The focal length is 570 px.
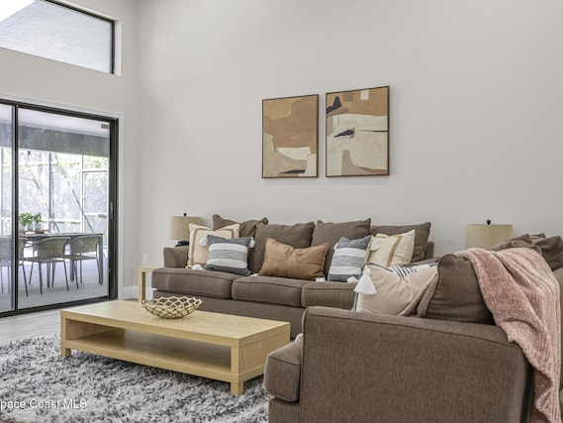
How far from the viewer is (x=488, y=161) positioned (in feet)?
15.1

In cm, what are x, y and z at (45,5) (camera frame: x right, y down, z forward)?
(-236, -206, 564)

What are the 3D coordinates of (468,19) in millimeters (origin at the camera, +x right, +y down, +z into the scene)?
(1529, -1570, 4691)

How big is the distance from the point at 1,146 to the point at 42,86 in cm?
70

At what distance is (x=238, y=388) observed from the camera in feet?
10.2

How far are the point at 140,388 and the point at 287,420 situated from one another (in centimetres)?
134

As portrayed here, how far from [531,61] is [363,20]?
4.92 ft

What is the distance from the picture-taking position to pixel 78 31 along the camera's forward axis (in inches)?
235

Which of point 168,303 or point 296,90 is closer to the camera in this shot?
point 168,303

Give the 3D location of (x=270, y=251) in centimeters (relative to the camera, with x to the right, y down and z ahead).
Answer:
(-9, 34, 492)

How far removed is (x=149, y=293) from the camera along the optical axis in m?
6.35

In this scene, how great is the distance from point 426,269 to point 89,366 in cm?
239

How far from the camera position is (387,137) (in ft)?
16.4

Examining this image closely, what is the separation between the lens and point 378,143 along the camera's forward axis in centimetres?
502

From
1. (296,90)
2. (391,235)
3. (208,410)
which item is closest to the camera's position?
(208,410)

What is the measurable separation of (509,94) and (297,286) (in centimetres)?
225

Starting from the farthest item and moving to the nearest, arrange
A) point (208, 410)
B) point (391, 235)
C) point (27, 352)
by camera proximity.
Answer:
1. point (391, 235)
2. point (27, 352)
3. point (208, 410)

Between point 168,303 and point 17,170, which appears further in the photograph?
point 17,170

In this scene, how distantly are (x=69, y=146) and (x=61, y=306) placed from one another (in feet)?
5.49

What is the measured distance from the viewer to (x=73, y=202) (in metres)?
6.00

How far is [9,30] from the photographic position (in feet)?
17.4

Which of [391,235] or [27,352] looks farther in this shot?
[391,235]

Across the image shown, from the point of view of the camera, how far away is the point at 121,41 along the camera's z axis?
6.34 meters
